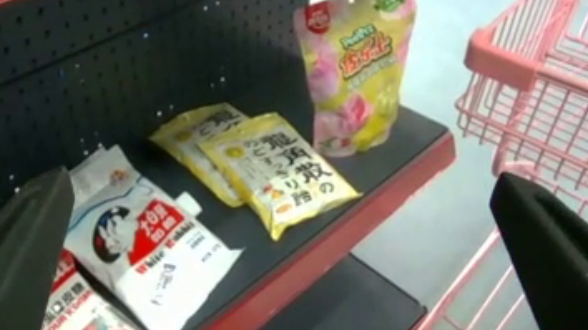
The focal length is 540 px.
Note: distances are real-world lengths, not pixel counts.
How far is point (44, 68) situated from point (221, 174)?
0.229m

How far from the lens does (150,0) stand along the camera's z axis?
63.5 centimetres

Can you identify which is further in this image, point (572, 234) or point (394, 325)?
point (394, 325)

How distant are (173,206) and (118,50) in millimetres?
200

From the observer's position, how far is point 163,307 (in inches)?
20.05

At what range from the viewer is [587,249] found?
107mm

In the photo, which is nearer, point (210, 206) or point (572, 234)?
point (572, 234)

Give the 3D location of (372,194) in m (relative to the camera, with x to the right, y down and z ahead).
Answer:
(0.093, 0.038, 0.662)

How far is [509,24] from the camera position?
59.2 centimetres

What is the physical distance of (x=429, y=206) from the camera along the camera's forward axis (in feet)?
4.093

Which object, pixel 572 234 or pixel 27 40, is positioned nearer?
pixel 572 234

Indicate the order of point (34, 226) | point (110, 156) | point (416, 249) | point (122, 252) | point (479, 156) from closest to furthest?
point (34, 226), point (122, 252), point (110, 156), point (416, 249), point (479, 156)

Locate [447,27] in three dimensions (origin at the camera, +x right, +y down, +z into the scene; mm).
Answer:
(558, -500, 2116)

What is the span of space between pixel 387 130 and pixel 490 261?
0.544m

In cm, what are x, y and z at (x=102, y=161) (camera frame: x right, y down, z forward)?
(-21.9, -0.3, 60.4)

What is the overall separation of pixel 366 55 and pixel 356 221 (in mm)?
197

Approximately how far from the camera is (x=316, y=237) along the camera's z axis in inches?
23.97

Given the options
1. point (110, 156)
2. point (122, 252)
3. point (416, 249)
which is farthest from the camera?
point (416, 249)

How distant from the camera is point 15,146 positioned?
0.582 m

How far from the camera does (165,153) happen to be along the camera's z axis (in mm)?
698

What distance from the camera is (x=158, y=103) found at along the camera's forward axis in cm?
71.1

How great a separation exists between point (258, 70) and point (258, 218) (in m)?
0.290

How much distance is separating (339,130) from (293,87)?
0.167 m
